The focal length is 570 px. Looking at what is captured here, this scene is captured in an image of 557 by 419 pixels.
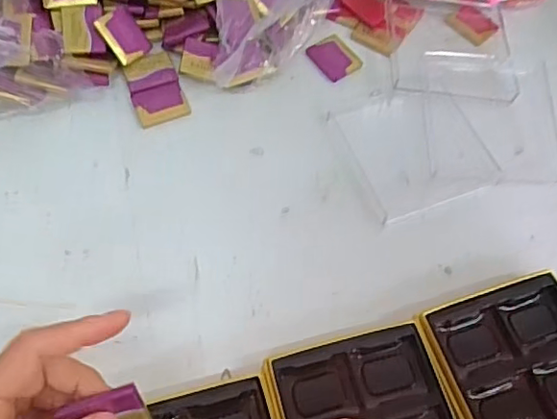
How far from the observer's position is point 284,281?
1.283ft

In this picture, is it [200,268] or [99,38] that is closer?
[200,268]

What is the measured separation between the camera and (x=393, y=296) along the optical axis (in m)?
0.39

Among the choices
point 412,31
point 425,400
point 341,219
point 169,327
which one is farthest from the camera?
point 412,31

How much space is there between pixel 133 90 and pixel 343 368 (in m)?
0.27

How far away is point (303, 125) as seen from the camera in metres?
0.45

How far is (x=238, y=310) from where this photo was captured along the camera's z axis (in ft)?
1.24

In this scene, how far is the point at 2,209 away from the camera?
406 millimetres

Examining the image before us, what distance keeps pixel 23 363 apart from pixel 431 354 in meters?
0.22

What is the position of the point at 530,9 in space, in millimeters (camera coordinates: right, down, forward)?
(227, -180, 515)

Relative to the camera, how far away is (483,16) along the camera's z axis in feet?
1.67

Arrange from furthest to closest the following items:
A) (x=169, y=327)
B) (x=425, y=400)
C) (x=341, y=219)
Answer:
(x=341, y=219)
(x=169, y=327)
(x=425, y=400)

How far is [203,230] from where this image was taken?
1.331 ft

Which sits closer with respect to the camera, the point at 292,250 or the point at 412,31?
the point at 292,250

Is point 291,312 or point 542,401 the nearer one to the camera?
point 542,401

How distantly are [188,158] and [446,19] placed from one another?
0.884 ft

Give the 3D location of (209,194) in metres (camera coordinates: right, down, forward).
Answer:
(-0.050, -0.011, 0.421)

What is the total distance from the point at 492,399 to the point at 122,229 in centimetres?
26.3

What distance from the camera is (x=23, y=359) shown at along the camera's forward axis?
0.24 m

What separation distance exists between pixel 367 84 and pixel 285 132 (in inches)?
3.21

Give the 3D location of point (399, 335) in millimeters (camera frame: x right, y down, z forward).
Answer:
(73, 77, 347)

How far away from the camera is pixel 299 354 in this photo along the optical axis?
0.34 meters

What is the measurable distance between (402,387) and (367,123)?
0.668 feet
